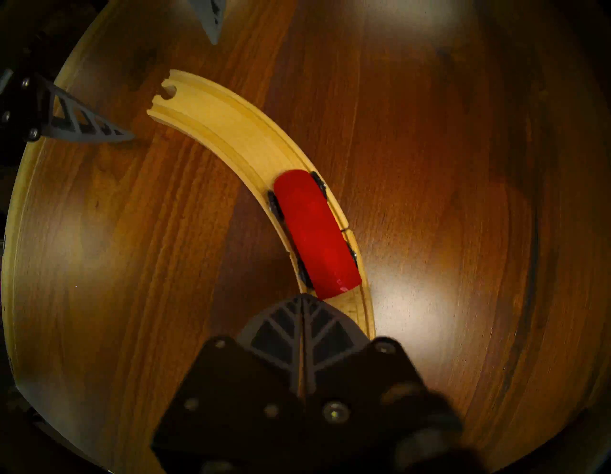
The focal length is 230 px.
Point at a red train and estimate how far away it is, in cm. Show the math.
Location: (314, 232)
Edges: (290, 170), (338, 294)
Size in pixels = √((338 - 290)² + (294 - 170)²) = 133 px
Physical size ≈ 7.1 cm
Distance from the camera = focal length · physical size / size in pixels = 230 · 7.1 / 133 = 12.3 cm
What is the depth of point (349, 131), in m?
0.15
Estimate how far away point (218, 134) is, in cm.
14.4
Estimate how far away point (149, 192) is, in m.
0.15
